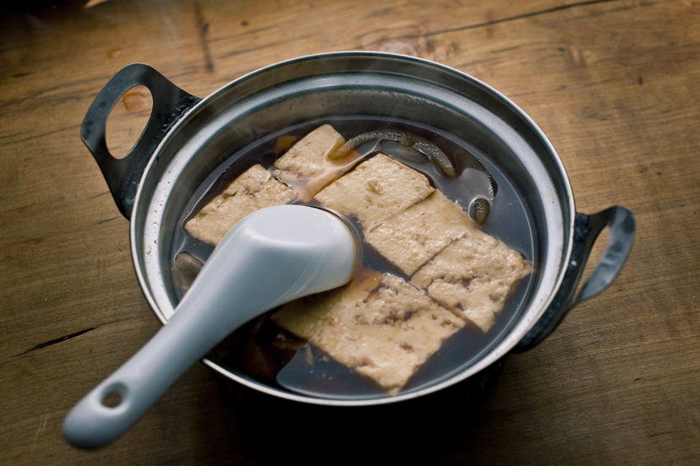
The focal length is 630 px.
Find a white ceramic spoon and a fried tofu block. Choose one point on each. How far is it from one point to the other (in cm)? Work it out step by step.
White ceramic spoon: pixel (220, 309), depth ~ 22.3 cm
Fried tofu block: pixel (384, 331), depth ~ 25.8 cm
Gap in the image plane ~ 6.1 cm
Depth gap = 25.8 - 22.3 = 3.5 cm
Straight-line distance = sqrt(gap in the image plane**2 + depth gap**2) = sqrt(6.1**2 + 3.5**2) = 7.0 cm
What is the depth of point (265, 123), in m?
0.312
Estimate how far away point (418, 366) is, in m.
0.251
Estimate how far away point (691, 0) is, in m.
0.382
